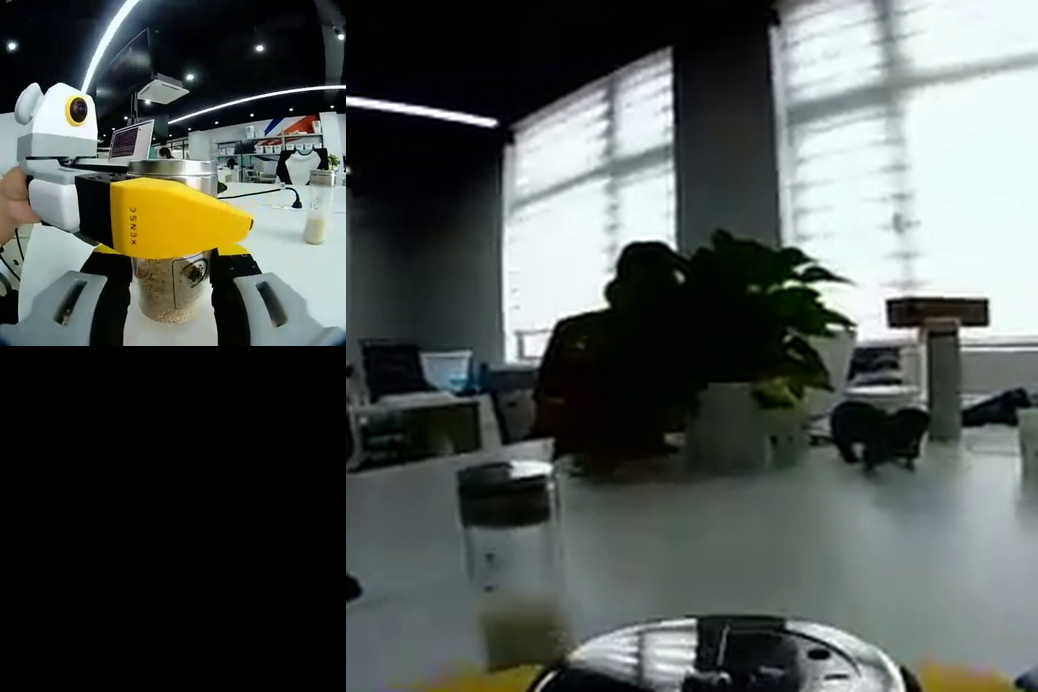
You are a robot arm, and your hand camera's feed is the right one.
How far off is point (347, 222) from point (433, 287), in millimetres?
987 millimetres

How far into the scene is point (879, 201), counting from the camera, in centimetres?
252.6 centimetres

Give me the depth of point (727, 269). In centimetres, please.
98.0 centimetres

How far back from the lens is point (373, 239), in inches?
192.1 inches

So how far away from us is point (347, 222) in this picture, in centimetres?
468.7 centimetres

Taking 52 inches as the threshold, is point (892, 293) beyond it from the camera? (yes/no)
Yes

